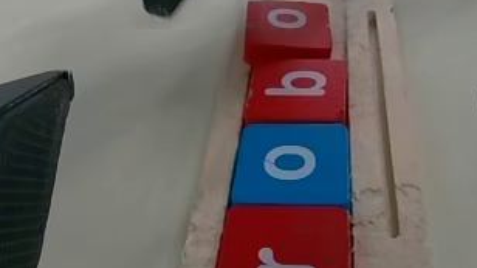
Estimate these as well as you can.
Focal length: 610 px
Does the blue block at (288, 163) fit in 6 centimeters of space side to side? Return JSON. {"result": true}
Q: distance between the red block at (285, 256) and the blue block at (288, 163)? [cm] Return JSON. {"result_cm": 2.9}
